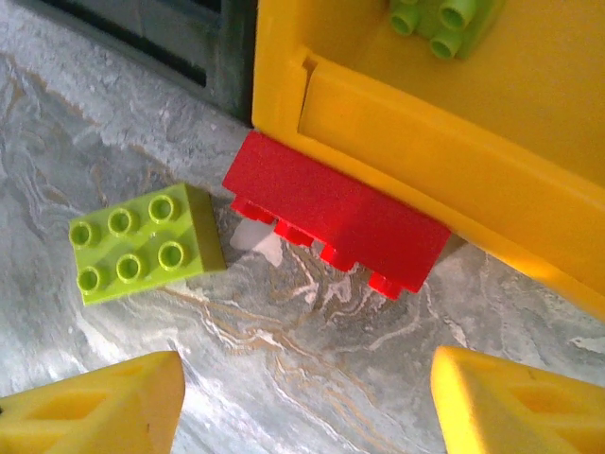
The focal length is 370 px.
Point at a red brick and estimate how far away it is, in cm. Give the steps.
Pixel: (336, 228)
Edge pixels: (232, 165), (430, 269)
Size in pixels = sqrt((430 - 232)^2 + (269 - 165)^2) = 224 px
Physical size: about 6.3 cm
Depth = focal length * physical size / size in pixels = 370 * 6.3 / 224 = 10.4 cm
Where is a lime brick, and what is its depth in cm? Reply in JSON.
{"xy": [444, 19], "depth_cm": 10.5}
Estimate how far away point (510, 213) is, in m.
0.08
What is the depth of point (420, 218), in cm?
9.8
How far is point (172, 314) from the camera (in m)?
0.14
